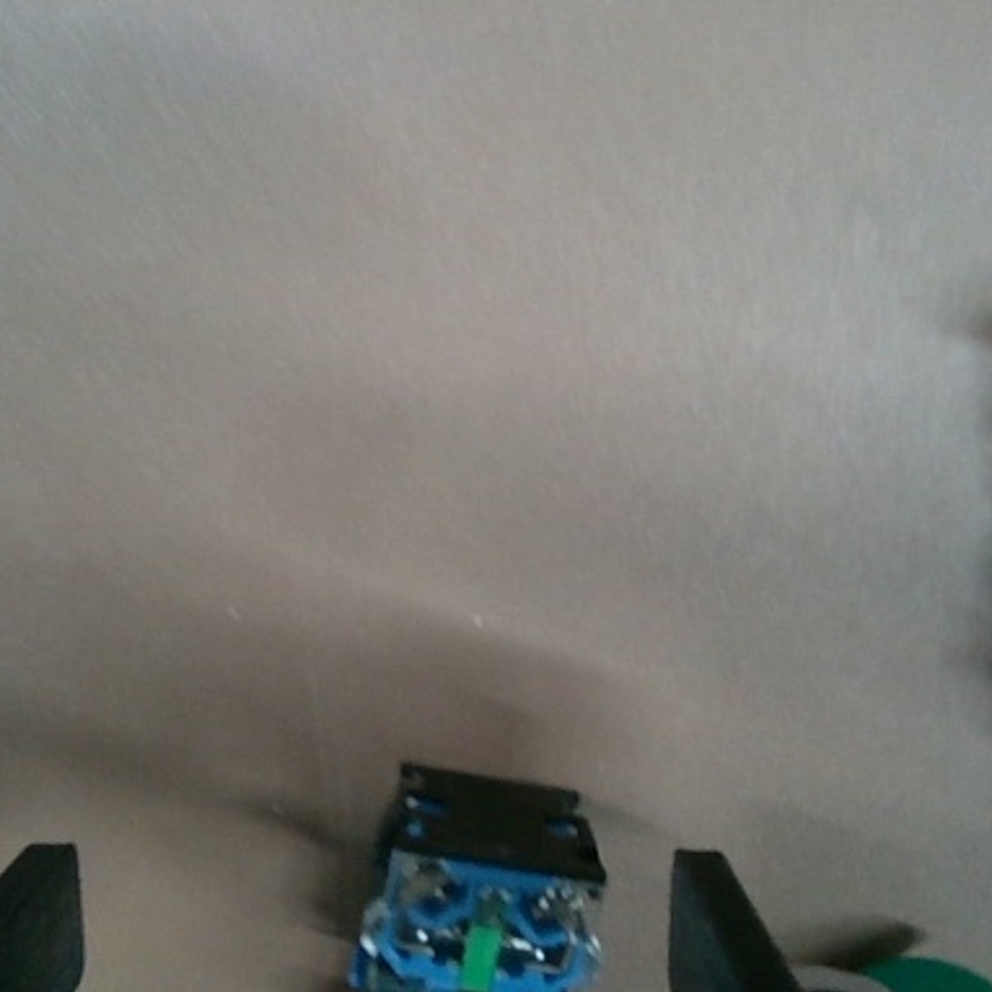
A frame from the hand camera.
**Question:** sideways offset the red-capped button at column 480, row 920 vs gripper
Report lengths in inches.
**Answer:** right: 0.6 in

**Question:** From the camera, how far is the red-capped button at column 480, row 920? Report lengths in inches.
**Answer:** 5.8 in

